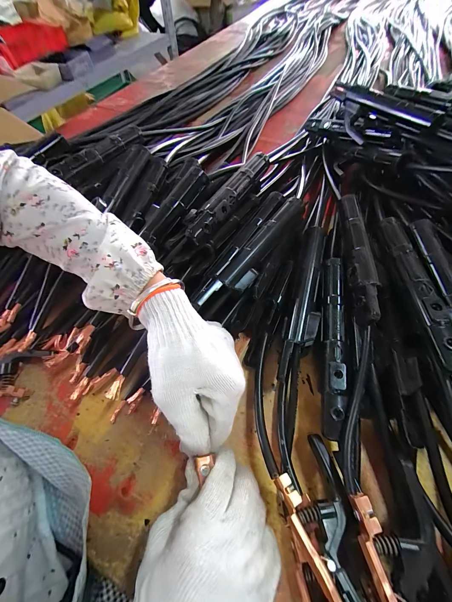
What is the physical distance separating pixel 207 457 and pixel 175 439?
7.3 cm

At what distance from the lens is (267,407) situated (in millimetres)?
272

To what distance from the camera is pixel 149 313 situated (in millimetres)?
197

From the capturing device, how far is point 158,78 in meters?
0.791

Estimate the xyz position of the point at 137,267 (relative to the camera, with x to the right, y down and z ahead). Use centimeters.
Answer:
(-7.1, -2.7, 19.8)

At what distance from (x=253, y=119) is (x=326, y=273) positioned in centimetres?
49.7

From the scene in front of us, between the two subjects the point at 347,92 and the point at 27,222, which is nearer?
the point at 27,222

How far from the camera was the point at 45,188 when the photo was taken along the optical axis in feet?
0.677

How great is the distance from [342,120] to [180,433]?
54.9 centimetres

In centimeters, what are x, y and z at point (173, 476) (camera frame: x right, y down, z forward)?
(-5.2, 17.4, 24.5)

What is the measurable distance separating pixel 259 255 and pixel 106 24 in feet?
6.767

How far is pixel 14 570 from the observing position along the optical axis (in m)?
0.176

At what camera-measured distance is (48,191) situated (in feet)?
0.676

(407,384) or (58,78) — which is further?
(58,78)

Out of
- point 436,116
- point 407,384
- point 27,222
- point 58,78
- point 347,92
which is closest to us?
point 27,222

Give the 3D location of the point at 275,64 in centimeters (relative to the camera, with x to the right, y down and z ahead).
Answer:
(15.2, -72.5, 75.7)

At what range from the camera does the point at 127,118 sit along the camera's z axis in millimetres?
593

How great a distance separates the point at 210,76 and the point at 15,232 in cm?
79.6

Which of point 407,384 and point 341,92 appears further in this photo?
point 341,92

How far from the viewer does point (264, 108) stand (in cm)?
60.9

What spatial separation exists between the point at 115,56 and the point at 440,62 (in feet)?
5.353

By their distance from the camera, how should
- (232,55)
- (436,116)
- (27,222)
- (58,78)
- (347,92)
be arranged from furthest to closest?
(58,78) → (232,55) → (347,92) → (436,116) → (27,222)

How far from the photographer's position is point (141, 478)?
0.806ft
